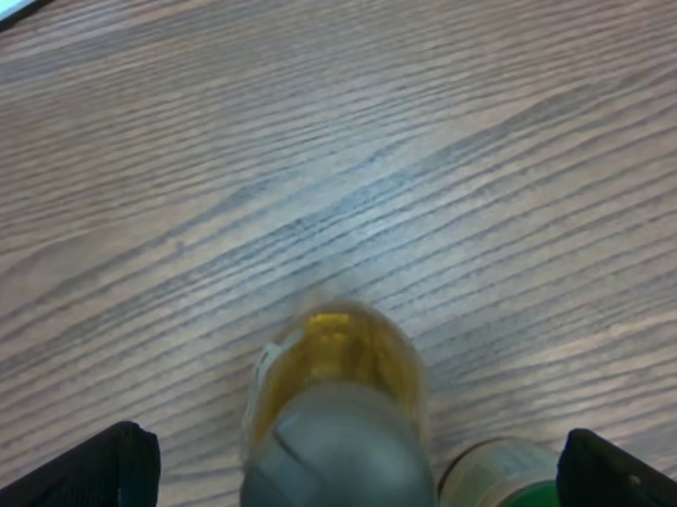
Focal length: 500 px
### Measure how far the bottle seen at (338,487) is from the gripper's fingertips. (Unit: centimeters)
1.3

